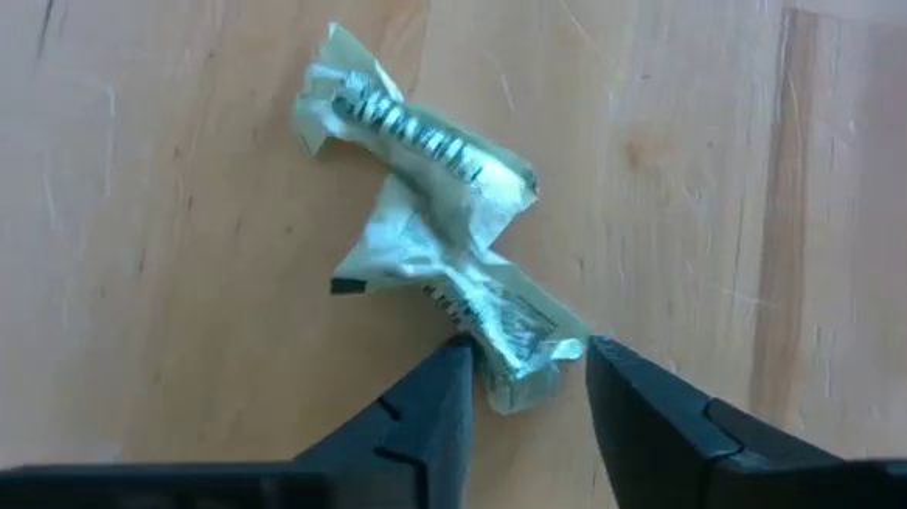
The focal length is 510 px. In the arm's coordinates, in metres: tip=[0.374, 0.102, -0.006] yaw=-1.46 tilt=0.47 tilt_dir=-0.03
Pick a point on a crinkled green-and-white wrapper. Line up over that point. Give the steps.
Crinkled green-and-white wrapper: pixel (458, 188)
Spot straight below the gripper: (541, 362)
Offset right in the image ≈ -0.018 m
Offset up in the image ≈ 0.034 m
Image right, in the arm's axes = (cos(yaw), sin(yaw)) = (cos(-1.46), sin(-1.46)) = (0.111, -0.994)
Image up, in the arm's axes = (-sin(yaw), cos(yaw)) = (0.994, 0.111)
Move = offset right × image right + offset up × image up = -0.018 × (0.111, -0.994) + 0.034 × (0.994, 0.111) = (0.032, 0.022) m
Target = tip + move = (0.374, 0.102) + (0.032, 0.022) = (0.406, 0.124) m
Distance to move = √(0.032² + 0.022²) = 0.039 m
Lined up before moving (within 0.02 m)? 0.039 ≥ 0.02, so no
